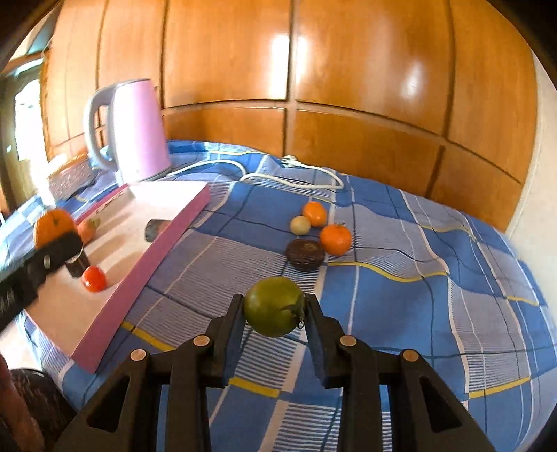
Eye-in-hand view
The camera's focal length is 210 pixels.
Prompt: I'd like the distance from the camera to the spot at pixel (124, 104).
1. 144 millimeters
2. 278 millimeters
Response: 2. 278 millimeters

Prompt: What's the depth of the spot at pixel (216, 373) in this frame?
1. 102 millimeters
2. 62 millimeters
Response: 2. 62 millimeters

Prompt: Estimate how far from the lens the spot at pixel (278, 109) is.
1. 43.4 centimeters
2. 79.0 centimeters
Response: 1. 43.4 centimeters

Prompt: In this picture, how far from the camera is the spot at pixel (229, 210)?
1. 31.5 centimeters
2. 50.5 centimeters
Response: 1. 31.5 centimeters

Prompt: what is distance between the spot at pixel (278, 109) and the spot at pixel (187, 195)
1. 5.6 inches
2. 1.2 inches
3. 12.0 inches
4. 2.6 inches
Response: 3. 12.0 inches

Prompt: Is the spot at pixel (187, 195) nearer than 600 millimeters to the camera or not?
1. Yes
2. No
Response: 1. Yes

